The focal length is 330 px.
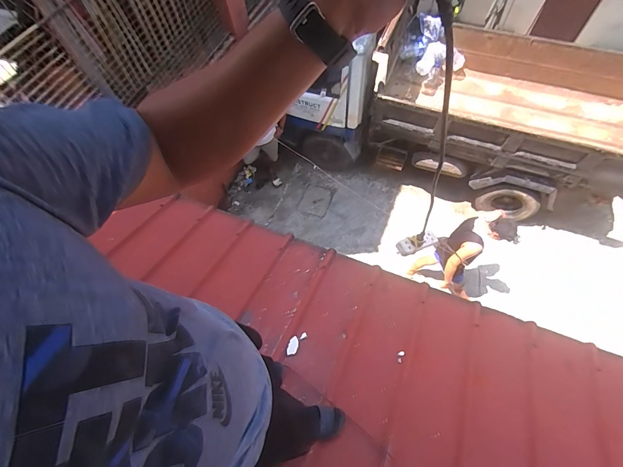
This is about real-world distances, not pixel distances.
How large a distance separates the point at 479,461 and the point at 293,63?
153.8cm

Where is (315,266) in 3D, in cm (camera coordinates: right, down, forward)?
(2.0, 17.9, 181.0)

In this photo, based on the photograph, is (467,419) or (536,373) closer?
(467,419)

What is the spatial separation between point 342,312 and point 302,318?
0.643 feet

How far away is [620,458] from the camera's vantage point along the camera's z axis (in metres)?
1.322

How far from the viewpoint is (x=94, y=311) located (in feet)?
0.774

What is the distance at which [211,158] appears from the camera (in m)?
0.366

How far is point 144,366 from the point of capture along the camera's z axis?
0.922 ft

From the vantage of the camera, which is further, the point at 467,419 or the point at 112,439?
the point at 467,419

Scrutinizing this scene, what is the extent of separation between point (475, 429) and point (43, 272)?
1.568 metres

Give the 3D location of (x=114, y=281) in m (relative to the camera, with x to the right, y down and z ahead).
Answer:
(-0.161, 0.040, 0.273)

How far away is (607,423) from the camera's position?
1415mm

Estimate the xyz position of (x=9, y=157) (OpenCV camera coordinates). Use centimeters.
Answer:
(-20.0, -5.1, 22.2)

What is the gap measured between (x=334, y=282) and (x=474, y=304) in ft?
2.384

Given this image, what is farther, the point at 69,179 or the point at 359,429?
the point at 359,429

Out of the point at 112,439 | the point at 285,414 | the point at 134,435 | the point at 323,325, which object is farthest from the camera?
the point at 323,325

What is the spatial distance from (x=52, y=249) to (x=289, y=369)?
1341 millimetres

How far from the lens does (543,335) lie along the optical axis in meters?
1.626

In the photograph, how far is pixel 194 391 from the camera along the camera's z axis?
1.120 feet

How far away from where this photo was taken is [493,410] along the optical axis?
1367 mm

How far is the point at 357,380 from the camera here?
142.4 centimetres

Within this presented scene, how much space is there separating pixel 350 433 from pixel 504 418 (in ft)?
2.063

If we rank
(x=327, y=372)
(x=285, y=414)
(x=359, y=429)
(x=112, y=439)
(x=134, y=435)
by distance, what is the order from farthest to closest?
(x=327, y=372)
(x=359, y=429)
(x=285, y=414)
(x=134, y=435)
(x=112, y=439)
